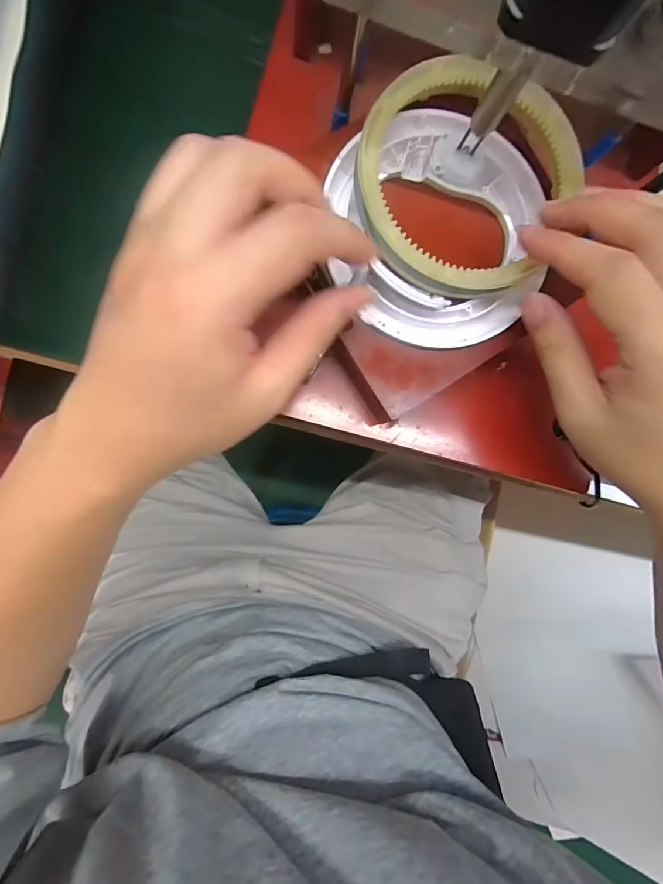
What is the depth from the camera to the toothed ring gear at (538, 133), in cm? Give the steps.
Edge pixels: (469, 55), (469, 298)
Real span parallel to the image plane ≈ 13.3 cm
Span in the image = 298 - 55 = 243 px
Focal length ≈ 420 px
Depth = focal length * real span / span in the image = 420 * 13.3 / 243 = 23.0 cm
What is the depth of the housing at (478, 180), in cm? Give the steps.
Edge pixels: (433, 108), (433, 349)
Real span parallel to the image plane ≈ 13.7 cm
Span in the image = 349 - 108 = 241 px
Depth = focal length * real span / span in the image = 420 * 13.7 / 241 = 23.9 cm
